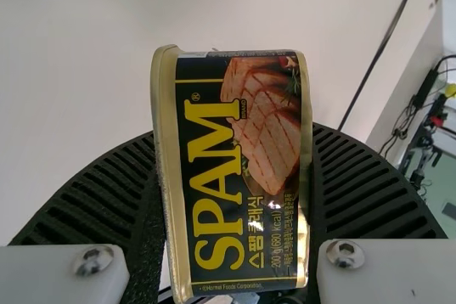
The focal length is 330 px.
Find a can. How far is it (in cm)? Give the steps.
Location: (232, 111)
Edges: (225, 51), (249, 291)
Span in the image = sqrt((249 - 225)^2 + (291 - 51)^2) = 241 px
Actual span: about 8.1 cm
Depth = focal length * actual span / span in the image = 330 * 8.1 / 241 = 11.1 cm
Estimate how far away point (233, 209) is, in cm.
10.6
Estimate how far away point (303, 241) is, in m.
0.111
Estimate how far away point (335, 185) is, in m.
0.097
